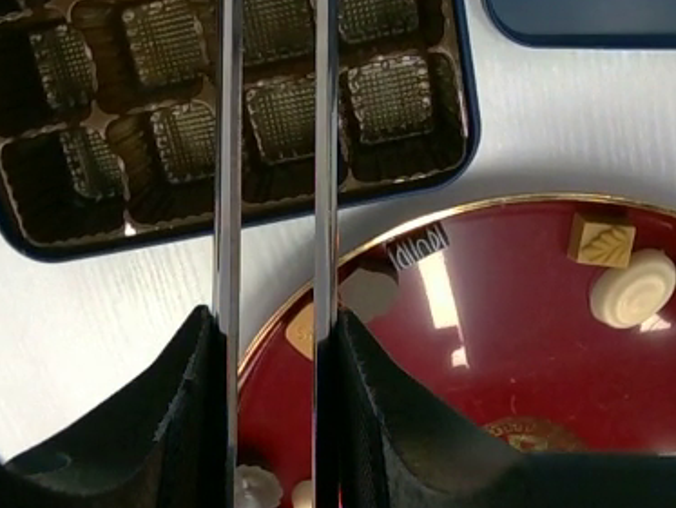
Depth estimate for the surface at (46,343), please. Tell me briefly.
About 34.3 centimetres from the camera.
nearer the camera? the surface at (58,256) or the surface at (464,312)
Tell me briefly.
Looks like the surface at (58,256).
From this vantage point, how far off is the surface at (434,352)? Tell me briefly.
33.6 centimetres.
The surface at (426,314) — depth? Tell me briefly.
About 32.9 centimetres from the camera.
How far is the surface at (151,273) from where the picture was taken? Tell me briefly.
Roughly 32.9 centimetres.
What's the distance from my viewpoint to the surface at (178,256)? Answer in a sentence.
It's roughly 32.6 centimetres from the lens.
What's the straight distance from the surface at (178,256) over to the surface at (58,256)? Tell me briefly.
Roughly 6.7 centimetres in a straight line.
